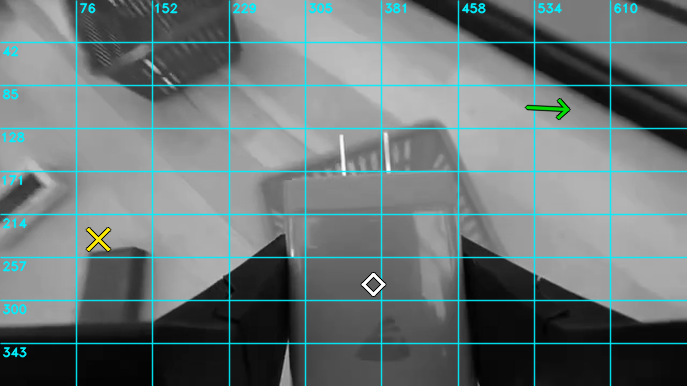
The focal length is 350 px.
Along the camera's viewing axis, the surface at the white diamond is 3.2 in out.
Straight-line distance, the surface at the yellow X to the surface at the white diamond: 10.2 in.
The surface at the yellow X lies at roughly 10.2 in from the camera.
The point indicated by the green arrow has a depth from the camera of 9.9 in.
